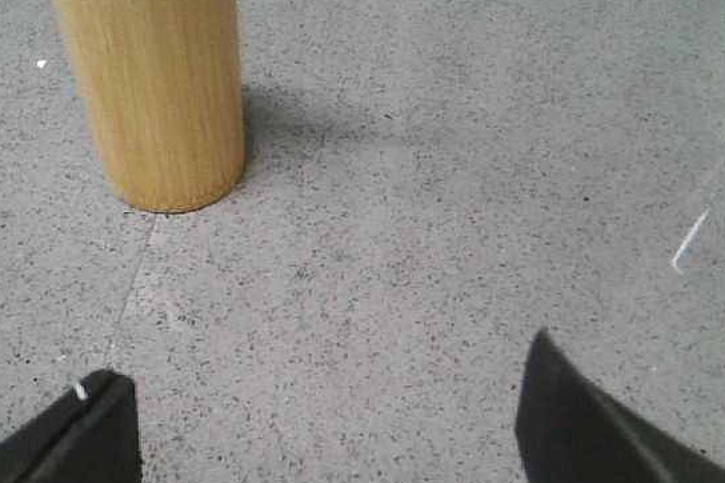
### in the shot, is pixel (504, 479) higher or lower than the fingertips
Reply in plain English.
In the shot, pixel (504, 479) appears lower than the fingertips.

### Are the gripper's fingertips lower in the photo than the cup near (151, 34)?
Yes.

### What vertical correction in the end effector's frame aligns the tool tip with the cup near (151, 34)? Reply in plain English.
It's 2.0 inches up in the gripper's frame.

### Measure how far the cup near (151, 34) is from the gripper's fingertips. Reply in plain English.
Around 8.2 inches to the cup near (151, 34).

